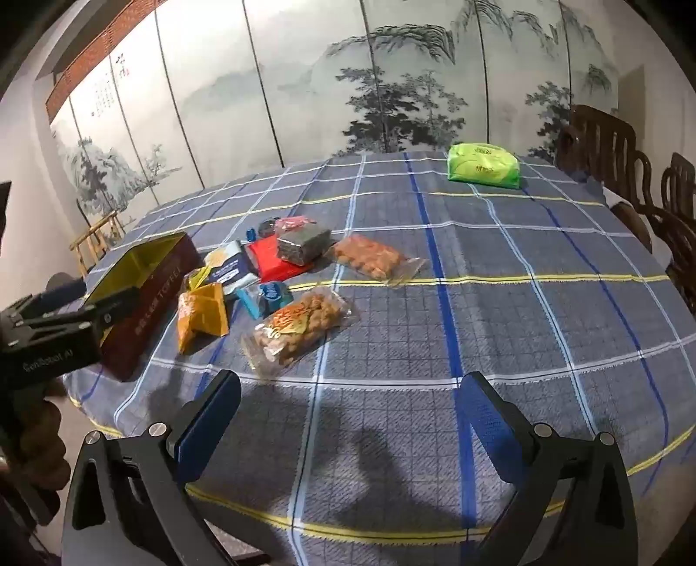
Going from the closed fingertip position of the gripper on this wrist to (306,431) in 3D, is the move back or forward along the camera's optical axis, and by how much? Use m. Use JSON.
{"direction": "forward", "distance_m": 0.038}

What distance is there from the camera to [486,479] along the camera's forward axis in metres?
0.120

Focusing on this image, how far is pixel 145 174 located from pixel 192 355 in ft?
5.657

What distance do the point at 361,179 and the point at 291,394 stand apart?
17.01 inches

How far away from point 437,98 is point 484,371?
1156 mm

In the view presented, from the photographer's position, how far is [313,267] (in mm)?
302

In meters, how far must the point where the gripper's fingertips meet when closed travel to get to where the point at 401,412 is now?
0.067

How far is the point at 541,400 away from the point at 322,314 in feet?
0.624

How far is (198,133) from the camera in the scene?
102.4cm

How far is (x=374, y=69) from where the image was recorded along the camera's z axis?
79.0cm

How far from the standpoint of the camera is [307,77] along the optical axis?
84.1 cm

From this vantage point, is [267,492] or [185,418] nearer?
[185,418]

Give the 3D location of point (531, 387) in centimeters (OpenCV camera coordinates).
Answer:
(13.5, 6.8, 15.6)

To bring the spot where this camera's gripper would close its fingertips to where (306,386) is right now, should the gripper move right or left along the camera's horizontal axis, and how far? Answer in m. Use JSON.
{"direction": "left", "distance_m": 0.033}

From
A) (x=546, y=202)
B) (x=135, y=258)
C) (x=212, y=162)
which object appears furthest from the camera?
(x=212, y=162)

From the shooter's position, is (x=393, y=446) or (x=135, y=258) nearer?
(x=393, y=446)

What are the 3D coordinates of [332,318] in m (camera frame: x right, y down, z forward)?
(-0.014, 0.019, 0.227)

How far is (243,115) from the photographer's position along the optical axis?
97.2 cm

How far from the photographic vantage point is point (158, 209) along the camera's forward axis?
29.30 inches

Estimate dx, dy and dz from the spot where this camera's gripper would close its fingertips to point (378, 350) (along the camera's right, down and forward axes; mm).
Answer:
(22, 7, 79)

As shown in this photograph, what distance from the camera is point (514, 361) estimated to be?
0.175 metres

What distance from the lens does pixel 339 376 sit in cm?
19.6

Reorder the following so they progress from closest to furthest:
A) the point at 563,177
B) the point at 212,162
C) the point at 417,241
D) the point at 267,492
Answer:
the point at 267,492, the point at 417,241, the point at 563,177, the point at 212,162

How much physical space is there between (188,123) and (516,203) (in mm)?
1459

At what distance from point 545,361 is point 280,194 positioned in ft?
1.701

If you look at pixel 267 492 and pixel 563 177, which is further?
pixel 563 177

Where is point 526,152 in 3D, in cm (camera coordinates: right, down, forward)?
(87.9, -70.5, 96.7)
